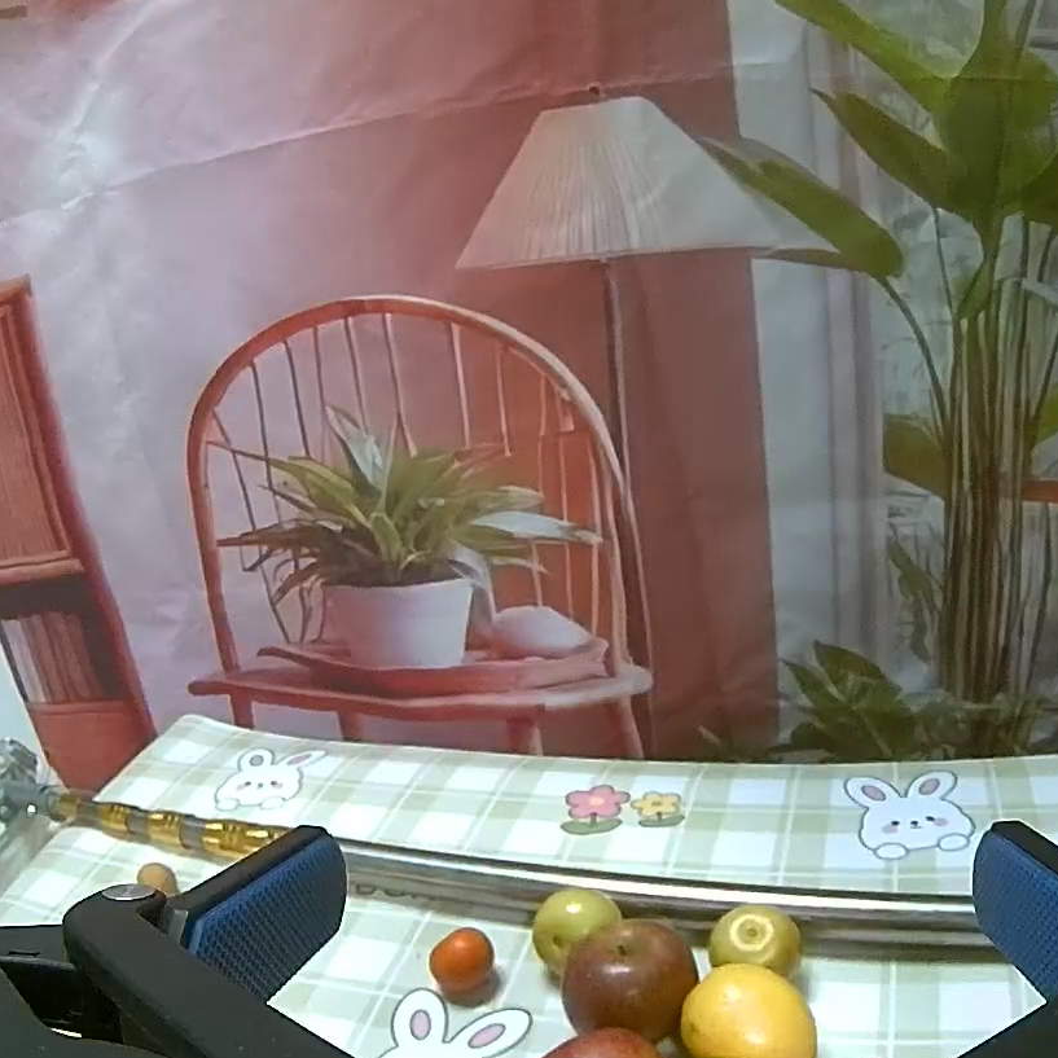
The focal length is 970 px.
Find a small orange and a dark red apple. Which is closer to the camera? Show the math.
Small orange: pixel (461, 965), depth ≈ 46.7 cm
Dark red apple: pixel (635, 970), depth ≈ 41.7 cm
Depths: 41.7 < 46.7
Closer: dark red apple
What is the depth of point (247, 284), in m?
0.730
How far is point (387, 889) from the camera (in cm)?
55.5
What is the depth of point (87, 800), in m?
0.631
